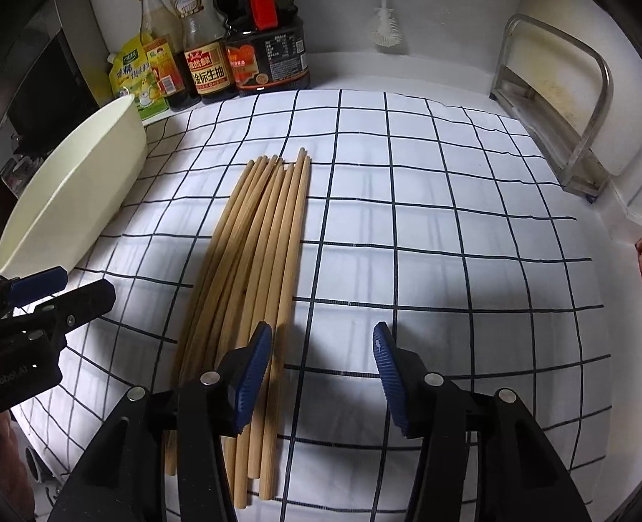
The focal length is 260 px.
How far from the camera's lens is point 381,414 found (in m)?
0.110

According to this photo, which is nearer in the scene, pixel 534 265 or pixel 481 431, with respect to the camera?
pixel 481 431

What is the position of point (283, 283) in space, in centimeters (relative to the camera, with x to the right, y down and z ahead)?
(-2.2, 1.3, 14.7)

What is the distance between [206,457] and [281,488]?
85mm

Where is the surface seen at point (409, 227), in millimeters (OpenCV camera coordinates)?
(59, -22, 164)

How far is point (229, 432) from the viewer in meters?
0.061

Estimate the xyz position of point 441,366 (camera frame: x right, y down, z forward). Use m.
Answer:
(0.064, 0.056, 0.118)

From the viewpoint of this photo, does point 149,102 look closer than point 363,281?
No

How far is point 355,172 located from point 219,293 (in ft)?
0.438

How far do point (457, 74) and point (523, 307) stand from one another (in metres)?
0.356

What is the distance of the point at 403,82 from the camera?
294mm

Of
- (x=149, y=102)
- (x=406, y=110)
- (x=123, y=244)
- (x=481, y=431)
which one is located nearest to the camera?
(x=481, y=431)

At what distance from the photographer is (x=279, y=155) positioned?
211 millimetres

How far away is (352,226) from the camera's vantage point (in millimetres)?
168

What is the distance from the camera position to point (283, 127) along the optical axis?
229mm

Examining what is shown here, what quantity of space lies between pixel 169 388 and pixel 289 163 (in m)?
0.191

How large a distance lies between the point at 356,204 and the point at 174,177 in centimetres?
18.0

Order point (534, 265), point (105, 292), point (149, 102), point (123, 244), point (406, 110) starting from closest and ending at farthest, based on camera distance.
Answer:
point (105, 292)
point (534, 265)
point (123, 244)
point (406, 110)
point (149, 102)

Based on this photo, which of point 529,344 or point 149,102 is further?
point 149,102

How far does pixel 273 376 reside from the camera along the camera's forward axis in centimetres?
12.1

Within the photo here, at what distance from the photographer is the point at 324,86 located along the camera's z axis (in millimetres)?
292

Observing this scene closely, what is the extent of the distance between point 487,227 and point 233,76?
356 millimetres

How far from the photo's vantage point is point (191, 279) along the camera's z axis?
0.518ft
